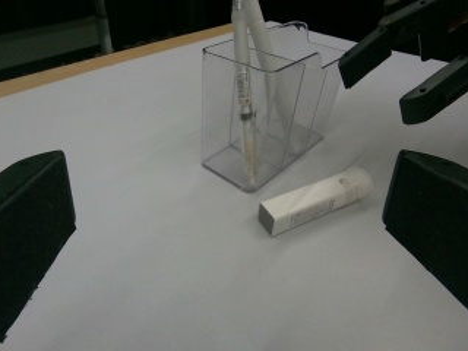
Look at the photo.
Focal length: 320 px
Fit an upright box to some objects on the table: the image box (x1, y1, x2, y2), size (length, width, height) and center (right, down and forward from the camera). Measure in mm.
- small white box: [259, 167, 371, 235]; [90, 19, 25]; [60, 21, 241] mm

